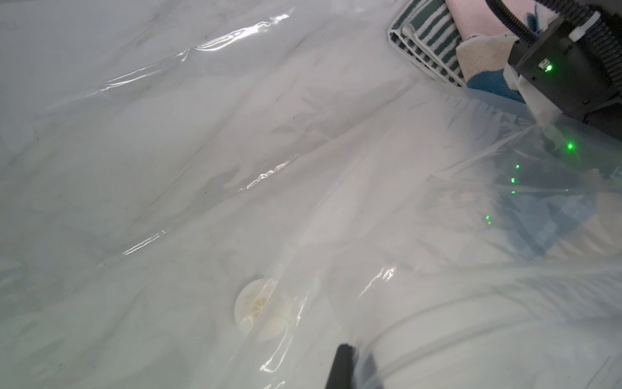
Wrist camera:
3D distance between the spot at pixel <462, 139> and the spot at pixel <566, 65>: 7 in
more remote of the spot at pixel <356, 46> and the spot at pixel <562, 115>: the spot at pixel <356, 46>
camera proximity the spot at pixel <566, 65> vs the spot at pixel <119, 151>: the spot at pixel <566, 65>
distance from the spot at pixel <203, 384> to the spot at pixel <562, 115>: 15 in
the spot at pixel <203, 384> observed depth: 10 in
